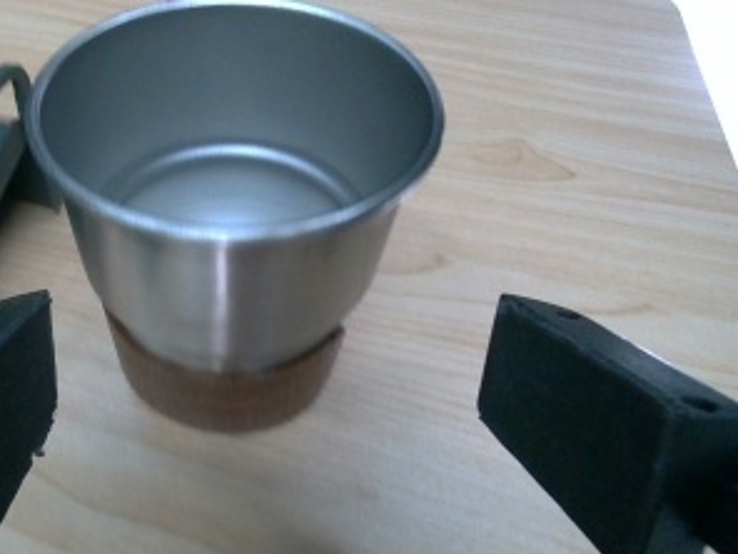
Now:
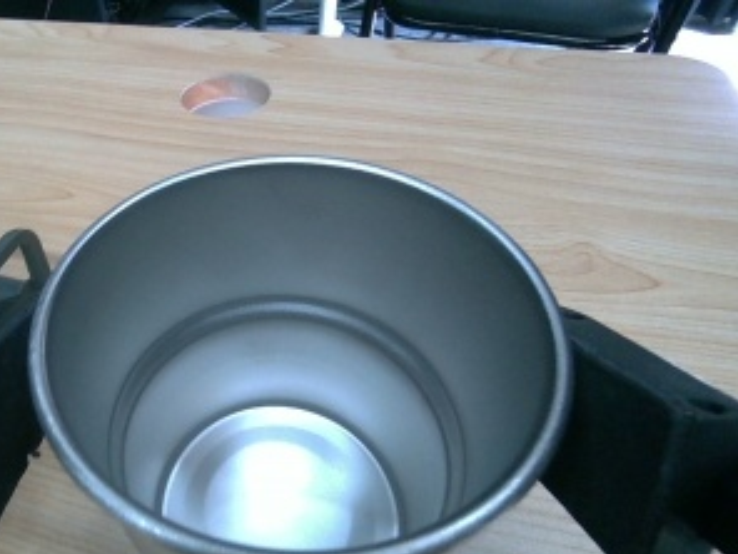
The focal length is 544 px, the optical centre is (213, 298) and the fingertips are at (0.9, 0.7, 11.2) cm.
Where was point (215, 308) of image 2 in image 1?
[183, 145]
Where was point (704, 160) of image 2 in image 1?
[636, 78]
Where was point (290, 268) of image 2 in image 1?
[246, 102]
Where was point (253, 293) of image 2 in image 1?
[215, 135]
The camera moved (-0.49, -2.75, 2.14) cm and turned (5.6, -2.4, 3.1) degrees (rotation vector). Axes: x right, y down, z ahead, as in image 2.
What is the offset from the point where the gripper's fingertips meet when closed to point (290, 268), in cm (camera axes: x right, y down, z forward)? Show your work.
In image 1: (246, 102)
Lens distortion: small
Corrected for the turn = (246, 102) rotated by (-5.6, 2.4, -3.1) degrees = (259, 158)
Disparity in y = 158 - 268 = -110 px
Pixels from centre = 158 - 298 = -140 px
Depth = (focal length × move down - pixels from centre × move ahead) / disparity = (544 × (-2.75) - (-140) × 2.14) / (-110) = (-1496 - (-299.6)) / (-110) = -1196.4 / (-110) = 10.9 cm
Right of the camera = (x - centre x) × depth / focal length = (290 - 213) × 10.9 / 544 = 1.5 cm
Down from the camera = (y - centre y) × depth / focal length = (268 - 298) × 10.9 / 544 = -0.6 cm
Offset = (right, down, depth) - fingertips = (1.5, -0.6, 10.9) - (0.9, 0.7, 11.2) = (0.6, -1.3, -0.3) cm
Would closing now pinch that exact spot? maybe
